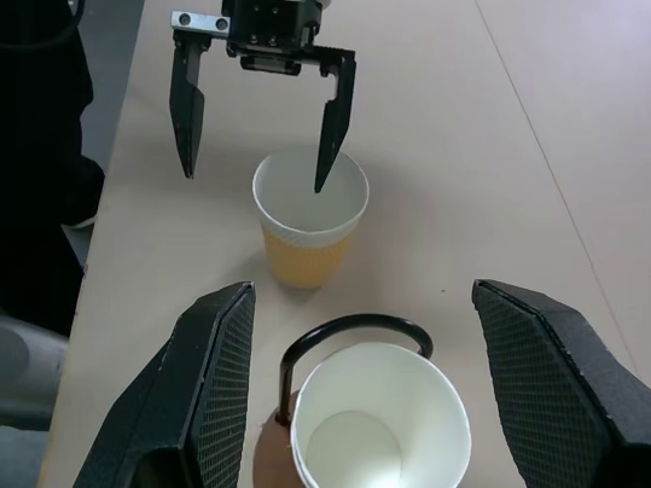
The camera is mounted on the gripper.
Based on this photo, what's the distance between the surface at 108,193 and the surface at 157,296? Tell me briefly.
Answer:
Estimated: 103 millimeters.
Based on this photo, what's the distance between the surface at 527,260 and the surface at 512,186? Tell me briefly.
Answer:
Estimated: 79 millimeters.
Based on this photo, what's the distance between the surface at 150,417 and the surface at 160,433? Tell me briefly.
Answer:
Estimated: 3 millimeters.
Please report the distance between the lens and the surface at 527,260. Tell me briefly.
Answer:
Depth: 393 millimeters.
